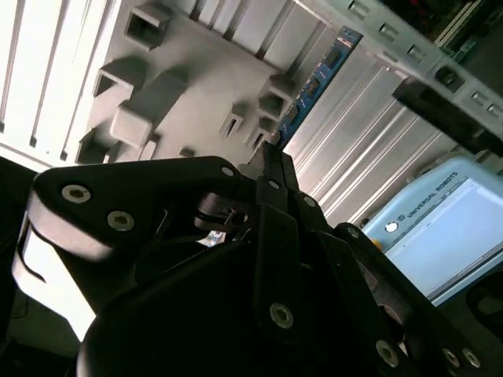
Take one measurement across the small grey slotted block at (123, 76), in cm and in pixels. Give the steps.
True size ≈ 4.9 cm
Opposite edges: (97, 76), (145, 76)
Size in pixels = 145 - 97 = 48 px
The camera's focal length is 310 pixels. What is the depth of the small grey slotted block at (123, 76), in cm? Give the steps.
Depth = focal length × true size / size in pixels = 310 × 4.9 / 48 = 31.6 cm
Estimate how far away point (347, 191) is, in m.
0.434
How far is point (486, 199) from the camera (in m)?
0.405
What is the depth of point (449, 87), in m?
0.189
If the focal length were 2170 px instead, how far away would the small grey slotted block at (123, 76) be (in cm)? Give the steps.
Depth = focal length × true size / size in pixels = 2170 × 4.9 / 48 = 221.5 cm
